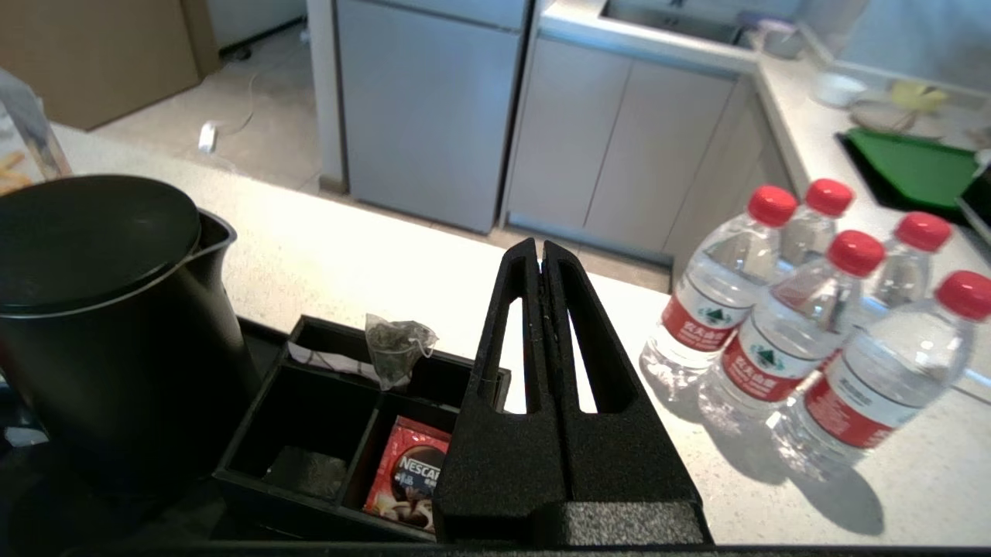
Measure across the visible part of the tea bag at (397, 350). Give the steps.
Real size ≈ 4.5 cm
Opposite edges: (391, 388), (402, 321)
Size in pixels = √((402 − 391)² + (388 − 321)²) = 68 px
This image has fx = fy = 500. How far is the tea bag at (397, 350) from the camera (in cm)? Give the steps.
Distance = focal length × real size / size in pixels = 500 × 4.5 / 68 = 33.1 cm
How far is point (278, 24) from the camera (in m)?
3.415
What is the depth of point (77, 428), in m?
0.295
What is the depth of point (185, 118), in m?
2.441
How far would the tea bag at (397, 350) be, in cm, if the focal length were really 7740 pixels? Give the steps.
Distance = focal length × real size / size in pixels = 7740 × 4.5 / 68 = 512.2 cm
